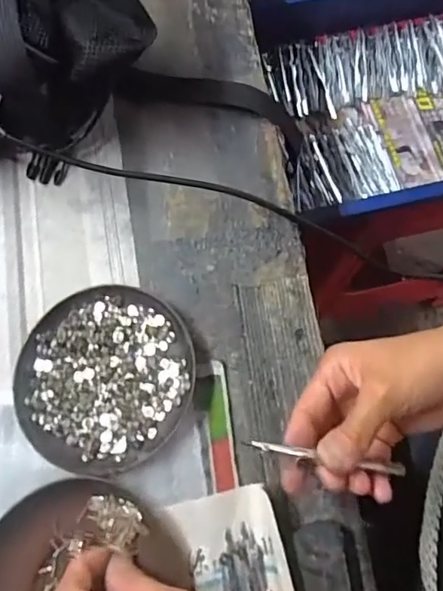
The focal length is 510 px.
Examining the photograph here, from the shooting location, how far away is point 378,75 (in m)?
0.585

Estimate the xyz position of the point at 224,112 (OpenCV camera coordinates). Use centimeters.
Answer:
(0.3, -16.0, 41.5)

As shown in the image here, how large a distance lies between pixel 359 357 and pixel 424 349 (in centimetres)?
3.8

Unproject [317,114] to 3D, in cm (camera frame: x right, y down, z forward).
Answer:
(11.7, -22.1, 57.7)

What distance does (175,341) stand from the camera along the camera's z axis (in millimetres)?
370

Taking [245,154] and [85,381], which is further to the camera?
[245,154]

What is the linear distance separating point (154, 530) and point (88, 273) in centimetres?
17.5

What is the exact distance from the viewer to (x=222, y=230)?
0.396 m

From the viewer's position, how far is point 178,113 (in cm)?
42.4

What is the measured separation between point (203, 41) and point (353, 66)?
0.243m

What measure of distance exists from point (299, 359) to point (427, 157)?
0.336 m

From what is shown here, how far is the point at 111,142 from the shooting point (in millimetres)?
414

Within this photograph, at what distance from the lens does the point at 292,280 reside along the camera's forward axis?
1.266 feet

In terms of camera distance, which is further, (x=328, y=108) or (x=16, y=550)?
(x=328, y=108)

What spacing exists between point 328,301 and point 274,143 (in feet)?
1.529

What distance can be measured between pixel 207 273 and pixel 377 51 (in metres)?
0.409

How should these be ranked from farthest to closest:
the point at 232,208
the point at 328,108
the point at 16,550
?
the point at 328,108 > the point at 232,208 > the point at 16,550

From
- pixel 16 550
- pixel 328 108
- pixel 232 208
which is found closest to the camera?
pixel 16 550

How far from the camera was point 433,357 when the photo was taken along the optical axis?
30.2 centimetres

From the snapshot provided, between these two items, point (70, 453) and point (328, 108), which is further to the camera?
point (328, 108)

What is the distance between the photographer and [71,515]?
1.150ft

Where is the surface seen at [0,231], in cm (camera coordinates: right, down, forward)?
(-17.3, -5.5, 40.0)

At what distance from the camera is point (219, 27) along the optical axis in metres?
0.437
